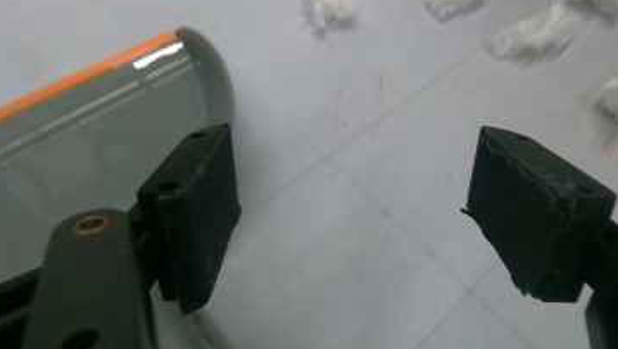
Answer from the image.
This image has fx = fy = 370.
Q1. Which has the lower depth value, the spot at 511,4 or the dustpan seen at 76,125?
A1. The dustpan seen at 76,125

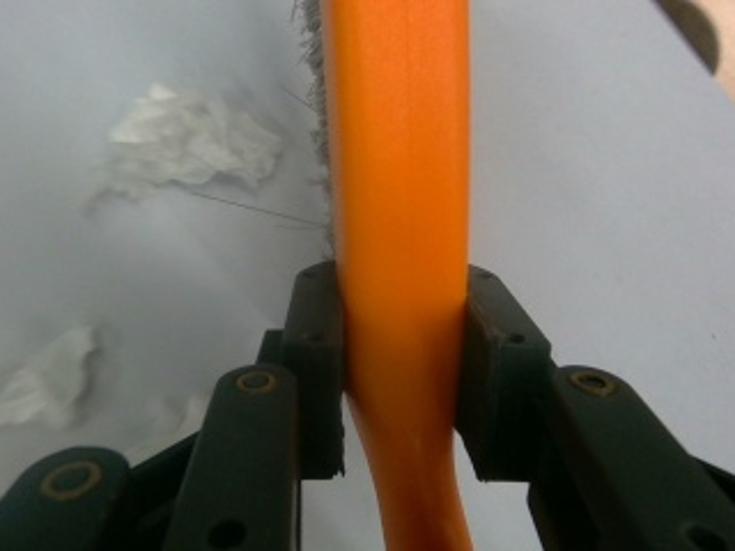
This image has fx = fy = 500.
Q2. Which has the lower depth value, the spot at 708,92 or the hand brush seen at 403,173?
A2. The hand brush seen at 403,173

